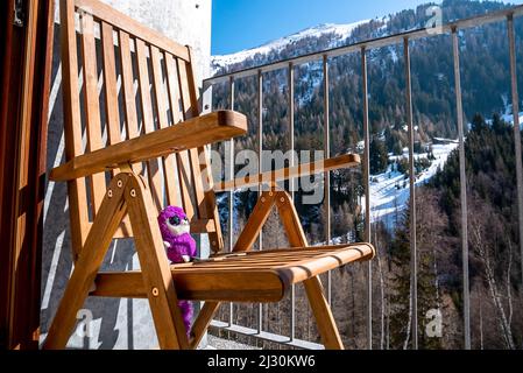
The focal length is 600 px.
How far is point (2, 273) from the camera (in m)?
1.26
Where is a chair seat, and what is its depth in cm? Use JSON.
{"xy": [240, 274], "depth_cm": 101.1}
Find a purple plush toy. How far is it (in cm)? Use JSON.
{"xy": [178, 247], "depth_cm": 145.5}
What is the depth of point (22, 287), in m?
1.26
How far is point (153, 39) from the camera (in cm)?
165.7
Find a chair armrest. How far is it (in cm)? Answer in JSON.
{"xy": [155, 143], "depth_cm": 102.5}
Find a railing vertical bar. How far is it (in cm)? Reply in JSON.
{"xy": [461, 188], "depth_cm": 164.6}
